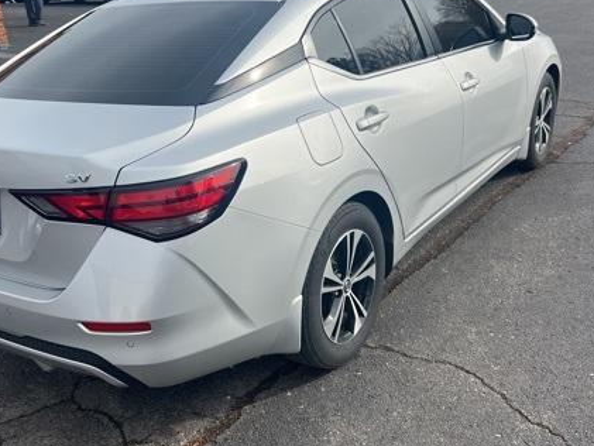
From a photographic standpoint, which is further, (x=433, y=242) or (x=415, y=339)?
(x=433, y=242)

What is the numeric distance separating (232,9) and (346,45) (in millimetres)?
528

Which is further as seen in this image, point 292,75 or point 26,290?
point 292,75

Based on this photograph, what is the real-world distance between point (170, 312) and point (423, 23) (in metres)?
2.29

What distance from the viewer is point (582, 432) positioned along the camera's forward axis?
2.68 metres

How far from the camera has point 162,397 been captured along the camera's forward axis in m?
2.94

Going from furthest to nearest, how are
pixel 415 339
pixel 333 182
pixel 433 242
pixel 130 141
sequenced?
pixel 433 242 → pixel 415 339 → pixel 333 182 → pixel 130 141

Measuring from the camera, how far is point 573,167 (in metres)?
5.48

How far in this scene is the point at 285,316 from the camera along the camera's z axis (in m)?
2.62

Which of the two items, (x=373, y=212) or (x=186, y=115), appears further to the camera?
(x=373, y=212)

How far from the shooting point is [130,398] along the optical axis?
9.63ft

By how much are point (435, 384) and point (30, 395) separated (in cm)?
171

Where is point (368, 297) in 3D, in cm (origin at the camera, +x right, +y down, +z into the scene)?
(32, 33, 321)

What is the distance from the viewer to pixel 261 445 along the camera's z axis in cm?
265

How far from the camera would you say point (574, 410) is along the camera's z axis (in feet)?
9.20

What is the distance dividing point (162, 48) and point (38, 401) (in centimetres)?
157

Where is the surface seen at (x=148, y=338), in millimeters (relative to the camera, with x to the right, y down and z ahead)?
(-478, 371, 2268)

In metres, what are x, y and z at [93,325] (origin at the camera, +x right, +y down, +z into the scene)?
(-0.65, 0.33, 2.24)

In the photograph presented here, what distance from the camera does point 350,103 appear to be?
295 centimetres

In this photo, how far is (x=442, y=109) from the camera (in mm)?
3608

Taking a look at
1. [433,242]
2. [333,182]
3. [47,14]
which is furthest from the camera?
[47,14]

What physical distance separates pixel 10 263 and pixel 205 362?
2.48ft

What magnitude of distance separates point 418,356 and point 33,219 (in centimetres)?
176
